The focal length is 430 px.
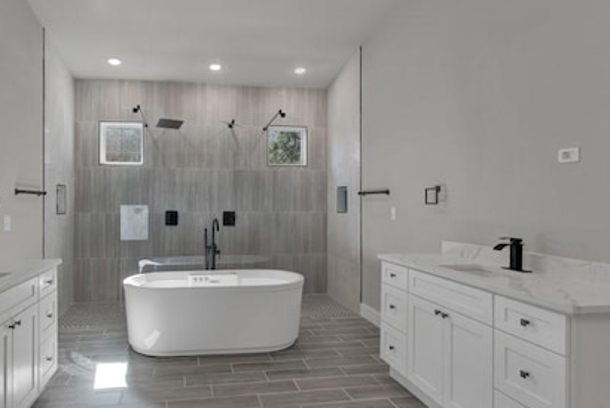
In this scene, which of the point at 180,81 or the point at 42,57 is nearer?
the point at 42,57

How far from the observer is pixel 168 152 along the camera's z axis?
583 centimetres

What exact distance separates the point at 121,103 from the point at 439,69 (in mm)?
4170

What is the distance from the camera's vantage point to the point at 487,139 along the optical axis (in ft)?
10.0

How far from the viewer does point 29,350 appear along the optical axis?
2.37 metres

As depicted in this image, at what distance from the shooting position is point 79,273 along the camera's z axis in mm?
5506

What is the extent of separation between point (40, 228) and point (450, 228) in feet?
12.5

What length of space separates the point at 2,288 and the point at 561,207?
289 centimetres

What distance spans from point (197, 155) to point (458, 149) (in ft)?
12.1

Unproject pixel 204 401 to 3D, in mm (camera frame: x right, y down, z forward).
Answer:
(-667, 1291, 2767)

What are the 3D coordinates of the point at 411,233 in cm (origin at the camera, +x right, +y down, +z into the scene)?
(92, 26, 398)

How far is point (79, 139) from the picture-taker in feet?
18.1

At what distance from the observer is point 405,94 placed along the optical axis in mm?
4133

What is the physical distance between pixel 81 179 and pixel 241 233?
7.57 feet

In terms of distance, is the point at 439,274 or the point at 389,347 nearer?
the point at 439,274

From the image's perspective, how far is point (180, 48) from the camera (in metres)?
4.81

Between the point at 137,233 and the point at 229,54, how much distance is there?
266 centimetres

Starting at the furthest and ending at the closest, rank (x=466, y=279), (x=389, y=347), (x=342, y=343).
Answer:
(x=342, y=343) > (x=389, y=347) > (x=466, y=279)

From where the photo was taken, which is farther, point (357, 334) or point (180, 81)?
point (180, 81)

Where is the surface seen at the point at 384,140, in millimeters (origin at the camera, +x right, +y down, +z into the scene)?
(781, -644, 4542)

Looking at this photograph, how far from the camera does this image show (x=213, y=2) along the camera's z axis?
3.91 metres

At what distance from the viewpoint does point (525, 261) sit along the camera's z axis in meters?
2.69

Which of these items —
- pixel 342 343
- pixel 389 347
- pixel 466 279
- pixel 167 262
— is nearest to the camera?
pixel 466 279
